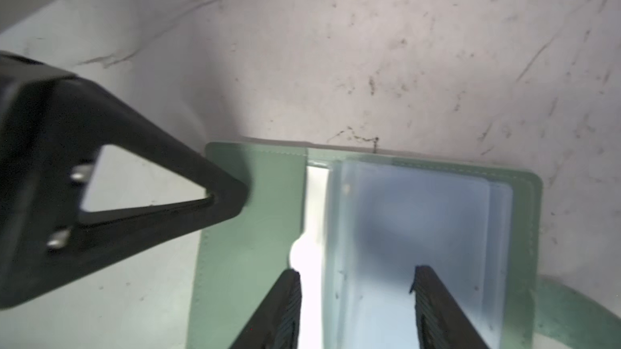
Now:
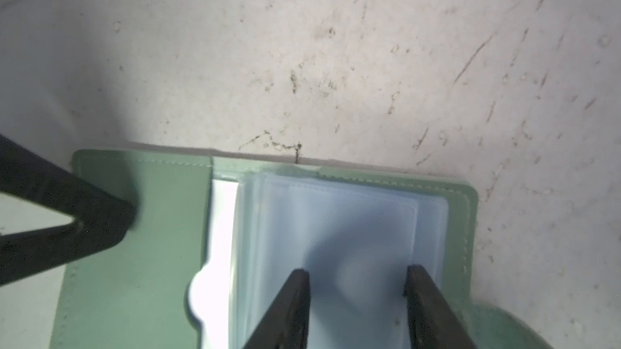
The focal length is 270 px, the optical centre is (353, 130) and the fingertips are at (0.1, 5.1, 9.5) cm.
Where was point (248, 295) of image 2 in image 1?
[338, 260]
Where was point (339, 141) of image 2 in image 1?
[411, 135]
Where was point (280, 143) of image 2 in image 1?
[361, 136]
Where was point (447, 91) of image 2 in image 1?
[509, 89]
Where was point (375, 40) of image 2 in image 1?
[442, 48]
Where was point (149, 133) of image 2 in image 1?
[258, 130]
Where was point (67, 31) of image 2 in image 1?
[198, 53]
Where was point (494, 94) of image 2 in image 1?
[556, 91]
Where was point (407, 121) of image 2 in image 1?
[472, 117]
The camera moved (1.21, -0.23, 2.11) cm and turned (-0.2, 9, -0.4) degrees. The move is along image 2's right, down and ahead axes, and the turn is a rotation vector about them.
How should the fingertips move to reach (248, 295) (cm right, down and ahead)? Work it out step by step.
Match in image 1: (338, 260)
Lens distortion: small
Corrected for the turn = (338, 260) rotated by (0.2, -9, 0.4) degrees = (294, 261)
Disparity in x = 294 − 248 = 46 px
Pixels from centre = 294 − 353 = -59 px
Depth = (focal length × move right − pixels from centre × move ahead) / disparity = (270 × 1.21 − (-59) × 2.11) / 46 = (326.7 − (-124.49)) / 46 = 451.19 / 46 = 9.8 cm
Right of the camera ≈ -3.8 cm
Down from the camera ≈ 5.6 cm
From the fingertips = (right, down, depth) − fingertips = (-3.8, 5.6, 9.8) − (0.1, 5.1, 9.5) = (-3.9, 0.5, 0.3) cm
Is that point where the fingertips would close? maybe
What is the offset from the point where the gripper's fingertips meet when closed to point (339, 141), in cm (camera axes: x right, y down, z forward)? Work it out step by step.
Match in image 1: (411, 135)
Lens distortion: small
Corrected for the turn = (411, 135) rotated by (0.2, -9, 0.4) degrees = (368, 134)
Disparity in x = 368 − 339 = 29 px
Pixels from centre = 368 − 353 = 15 px
Depth = (focal length × move right − pixels from centre × move ahead) / disparity = (270 × 1.21 − 15 × 2.11) / 29 = (326.7 − 31.65) / 29 = 295.05 / 29 = 10.2 cm
Right of the camera = (x − centre x) × depth / focal length = (339 − 353) × 10.2 / 270 = -0.5 cm
Down from the camera = (y − centre y) × depth / focal length = (141 − 130) × 10.2 / 270 = 0.4 cm
From the fingertips = (right, down, depth) − fingertips = (-0.5, 0.4, 10.2) − (0.1, 5.1, 9.5) = (-0.6, -4.7, 0.7) cm
Is that point where the fingertips would close? no
